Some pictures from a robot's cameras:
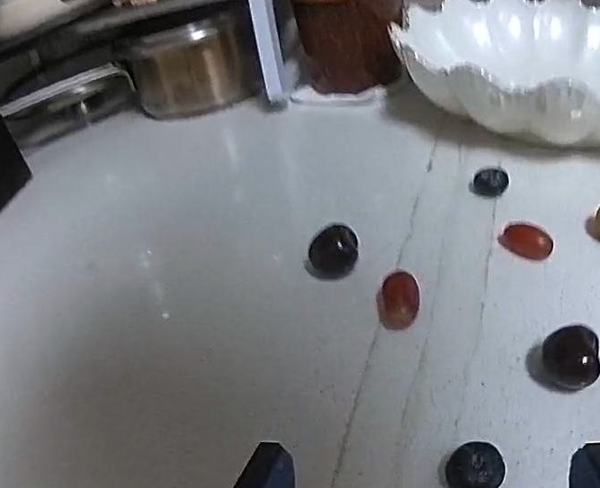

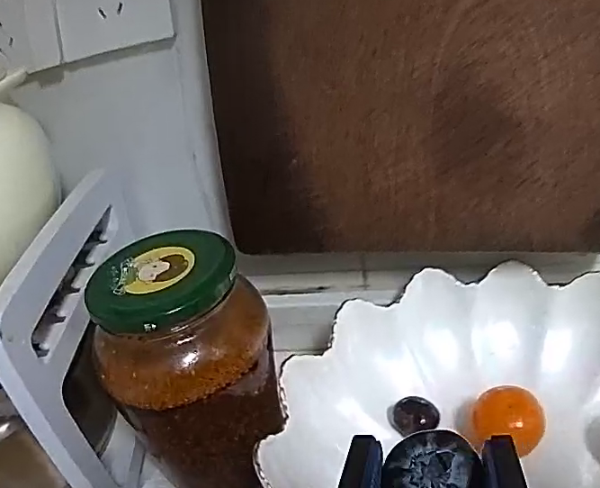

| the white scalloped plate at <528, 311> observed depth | 35.8 centimeters |
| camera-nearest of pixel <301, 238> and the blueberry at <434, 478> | The blueberry at <434, 478> |
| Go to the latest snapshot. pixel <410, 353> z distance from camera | 35.1 centimeters |
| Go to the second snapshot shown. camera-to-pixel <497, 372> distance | 35.4 centimeters |
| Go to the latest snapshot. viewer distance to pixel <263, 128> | 32.5 centimeters |
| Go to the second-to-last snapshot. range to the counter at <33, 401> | 27.5 centimeters |
